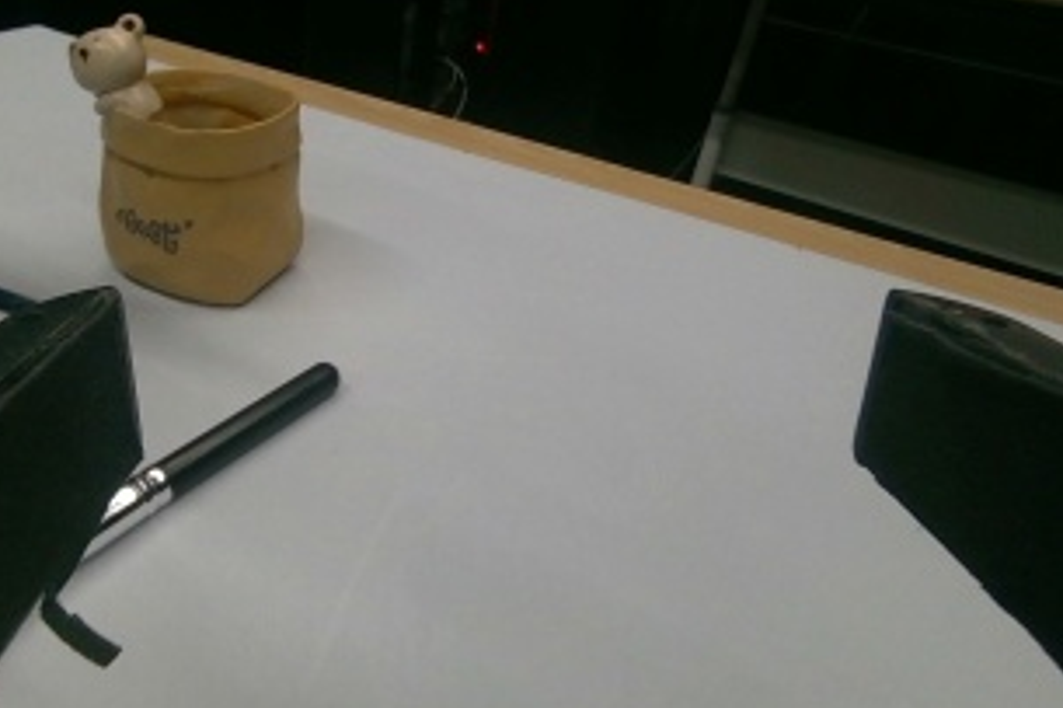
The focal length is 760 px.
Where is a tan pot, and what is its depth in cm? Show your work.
Pixel: (196, 200)
Endpoints: (102, 186), (297, 186)
Apparent span = 297 - 102 = 195 px
Physical span ≈ 7.6 cm
Depth = focal length * physical span / apparent span = 760 * 7.6 / 195 = 29.6 cm
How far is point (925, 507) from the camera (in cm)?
8.1
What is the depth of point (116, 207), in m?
0.302
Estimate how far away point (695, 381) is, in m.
0.296
